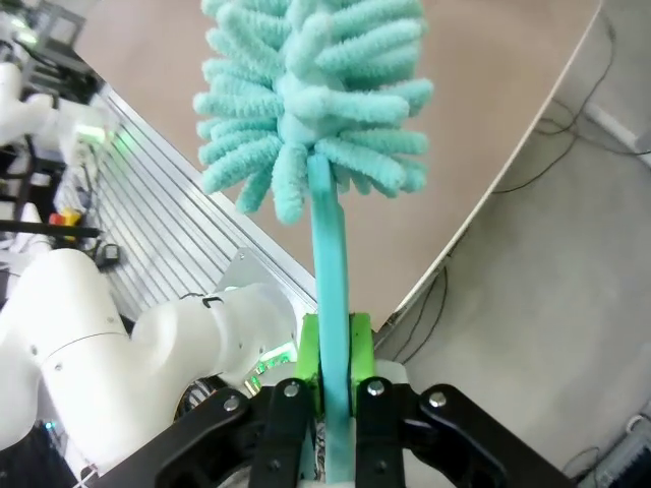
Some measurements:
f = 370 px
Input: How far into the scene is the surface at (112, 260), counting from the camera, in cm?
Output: Its depth is about 81.5 cm.
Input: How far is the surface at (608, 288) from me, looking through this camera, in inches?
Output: Approximately 37.7 in.
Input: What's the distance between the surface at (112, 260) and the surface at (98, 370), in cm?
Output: Looks like 62.7 cm.
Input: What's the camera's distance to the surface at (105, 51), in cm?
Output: Its depth is about 70.9 cm.
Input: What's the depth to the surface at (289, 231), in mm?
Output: Roughly 459 mm from the viewpoint.
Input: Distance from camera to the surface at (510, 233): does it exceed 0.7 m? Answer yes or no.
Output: yes
